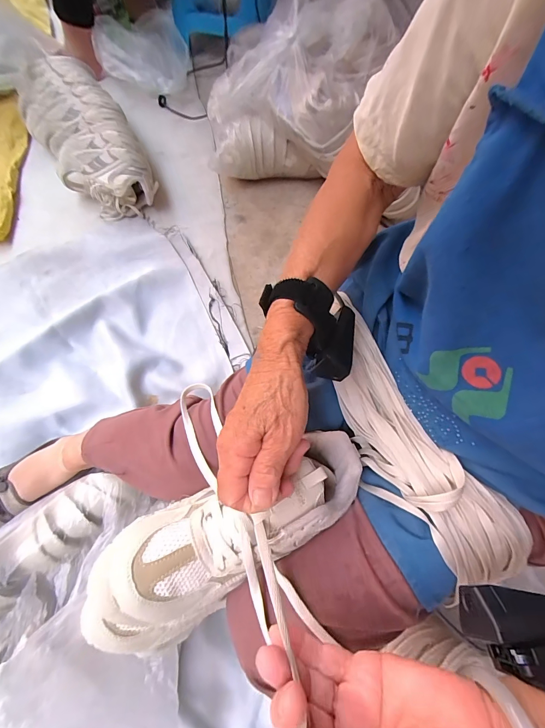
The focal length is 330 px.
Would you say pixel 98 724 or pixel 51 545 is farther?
pixel 51 545

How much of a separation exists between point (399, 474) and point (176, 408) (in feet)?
0.84

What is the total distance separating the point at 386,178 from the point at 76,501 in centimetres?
56.4

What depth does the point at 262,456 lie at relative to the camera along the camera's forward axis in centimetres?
23.1

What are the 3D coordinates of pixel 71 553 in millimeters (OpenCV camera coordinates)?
(-288, 272, 473)

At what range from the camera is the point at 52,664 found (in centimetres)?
37.4

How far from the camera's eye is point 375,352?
0.34 m

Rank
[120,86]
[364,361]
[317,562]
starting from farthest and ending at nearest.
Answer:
[120,86] → [364,361] → [317,562]

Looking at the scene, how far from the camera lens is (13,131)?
3.092ft

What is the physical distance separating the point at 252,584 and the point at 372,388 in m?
0.21

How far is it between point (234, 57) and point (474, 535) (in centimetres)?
129.9

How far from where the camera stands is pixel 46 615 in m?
0.42

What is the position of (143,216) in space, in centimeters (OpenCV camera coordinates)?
(-34.3, -39.1, 88.7)

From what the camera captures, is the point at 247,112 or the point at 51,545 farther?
the point at 247,112

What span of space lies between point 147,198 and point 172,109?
43.9 cm

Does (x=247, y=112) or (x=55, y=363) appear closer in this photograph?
(x=55, y=363)

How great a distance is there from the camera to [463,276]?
223 mm

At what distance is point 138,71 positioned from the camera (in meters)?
0.99

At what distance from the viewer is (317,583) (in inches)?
10.79

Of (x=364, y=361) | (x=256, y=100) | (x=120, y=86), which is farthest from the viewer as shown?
(x=120, y=86)

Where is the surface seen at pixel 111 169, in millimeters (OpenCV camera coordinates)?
(-380, -457, 789)

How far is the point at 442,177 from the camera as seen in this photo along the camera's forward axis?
0.849 feet

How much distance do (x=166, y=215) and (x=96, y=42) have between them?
0.60 meters
